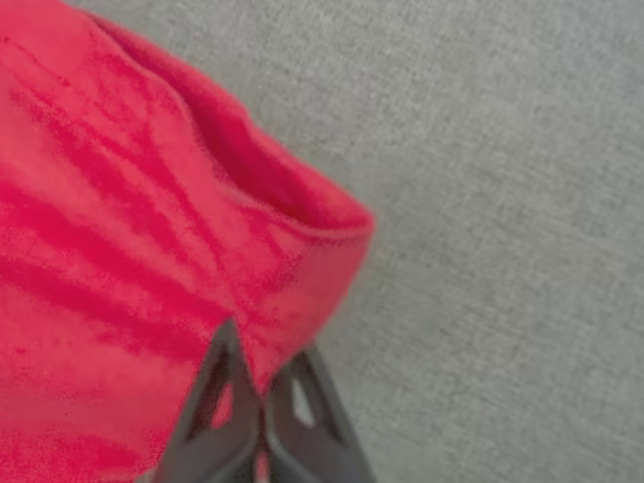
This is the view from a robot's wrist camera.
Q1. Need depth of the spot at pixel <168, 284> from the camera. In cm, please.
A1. 16.2 cm

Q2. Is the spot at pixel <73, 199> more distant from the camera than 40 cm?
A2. nope

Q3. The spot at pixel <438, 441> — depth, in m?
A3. 0.175 m

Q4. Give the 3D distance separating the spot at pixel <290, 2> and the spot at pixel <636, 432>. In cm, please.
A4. 14.9 cm

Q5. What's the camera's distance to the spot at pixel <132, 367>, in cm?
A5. 16.0 cm

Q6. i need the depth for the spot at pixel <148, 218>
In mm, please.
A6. 165 mm

